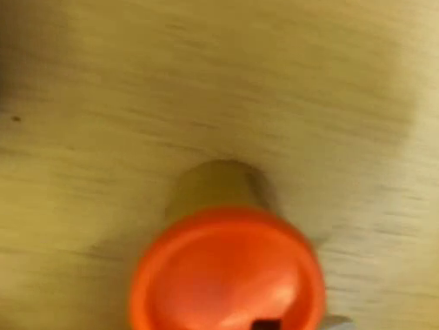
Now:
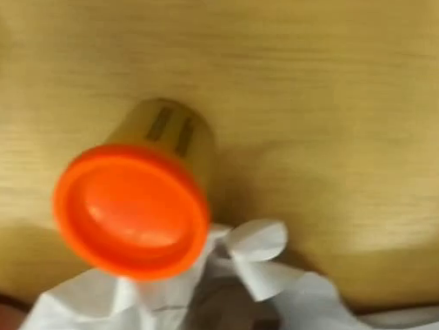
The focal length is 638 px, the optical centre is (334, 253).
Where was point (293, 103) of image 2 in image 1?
[376, 190]
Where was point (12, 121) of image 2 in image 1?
[27, 157]
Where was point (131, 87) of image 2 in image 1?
[203, 142]
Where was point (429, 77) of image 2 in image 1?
out of view
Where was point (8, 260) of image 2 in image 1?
out of view
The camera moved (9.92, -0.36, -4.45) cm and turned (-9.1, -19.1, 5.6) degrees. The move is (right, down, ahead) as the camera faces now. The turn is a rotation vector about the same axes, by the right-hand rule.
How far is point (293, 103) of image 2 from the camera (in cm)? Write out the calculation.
In image 1: (376, 190)
Lens distortion: small
With the camera's turn undone = (376, 190) rotated by (9.1, 19.1, -5.6) degrees = (595, 59)
Disparity in x = 595 - 293 = 302 px
Pixels from centre = 595 - 334 = 261 px
Depth = (focal length * move right - pixels from centre * move ahead) / disparity = (638 * 9.92 - 261 * (-4.45)) / 302 = (6328.96 - (-1161.45)) / 302 = 7490.41 / 302 = 24.8 cm
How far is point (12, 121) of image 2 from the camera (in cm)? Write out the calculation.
In image 1: (27, 157)
Lens distortion: small
With the camera's turn undone = (27, 157) rotated by (9.1, 19.1, -5.6) degrees = (243, 83)
Disparity in x = 243 - 12 = 231 px
Pixels from centre = 243 - 334 = -91 px
Depth = (focal length * move right - pixels from centre * move ahead) / disparity = (638 * 9.92 - (-91) * (-4.45)) / 231 = (6328.96 - 404.95) / 231 = 5924.01 / 231 = 25.6 cm
